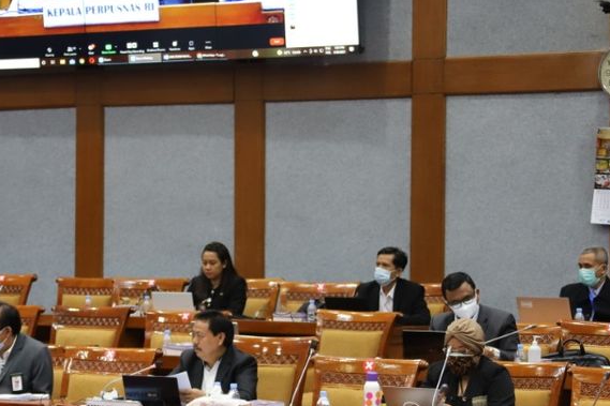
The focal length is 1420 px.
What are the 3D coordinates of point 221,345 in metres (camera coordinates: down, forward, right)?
(0.72, 7.18, -0.42)

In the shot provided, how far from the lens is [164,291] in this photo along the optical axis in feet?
33.3

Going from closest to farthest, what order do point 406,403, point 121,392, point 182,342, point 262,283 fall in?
point 406,403 → point 121,392 → point 182,342 → point 262,283

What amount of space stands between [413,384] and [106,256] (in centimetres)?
642

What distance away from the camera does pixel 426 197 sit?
37.8 ft

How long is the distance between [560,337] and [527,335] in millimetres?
268

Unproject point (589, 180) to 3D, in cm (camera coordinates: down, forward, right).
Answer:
(-17, 1102, 217)

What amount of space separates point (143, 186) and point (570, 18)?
3.99 meters

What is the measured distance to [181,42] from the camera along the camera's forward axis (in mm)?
11839

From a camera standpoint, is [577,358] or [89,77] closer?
[577,358]

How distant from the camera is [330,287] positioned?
35.0ft

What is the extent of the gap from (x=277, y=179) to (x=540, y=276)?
2384 millimetres

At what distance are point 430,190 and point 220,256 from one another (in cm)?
212

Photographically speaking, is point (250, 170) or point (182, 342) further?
point (250, 170)

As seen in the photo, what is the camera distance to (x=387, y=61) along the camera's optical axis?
38.2 feet

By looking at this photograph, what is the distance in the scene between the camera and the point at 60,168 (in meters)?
12.9

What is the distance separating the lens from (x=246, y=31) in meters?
11.6

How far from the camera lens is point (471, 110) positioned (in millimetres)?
11397

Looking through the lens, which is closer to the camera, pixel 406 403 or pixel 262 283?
pixel 406 403

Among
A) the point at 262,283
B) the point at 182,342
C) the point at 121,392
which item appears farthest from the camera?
the point at 262,283

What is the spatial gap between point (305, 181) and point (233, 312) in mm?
2109

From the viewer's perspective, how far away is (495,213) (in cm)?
1136

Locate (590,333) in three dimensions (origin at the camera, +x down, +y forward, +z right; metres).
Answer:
(0.77, 8.46, 1.67)
